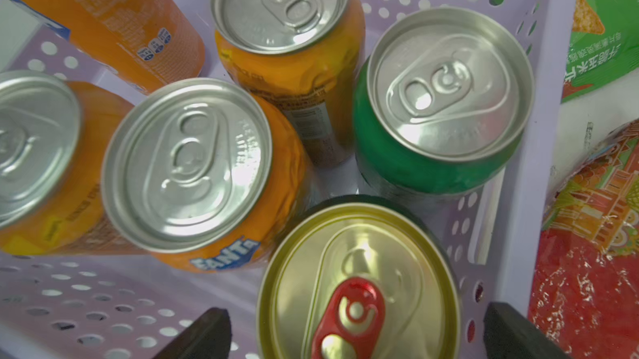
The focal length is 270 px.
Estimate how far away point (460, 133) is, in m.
0.09
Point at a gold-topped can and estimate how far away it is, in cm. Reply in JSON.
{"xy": [354, 284], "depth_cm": 7.7}
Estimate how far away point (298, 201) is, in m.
0.10
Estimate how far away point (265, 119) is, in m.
0.09
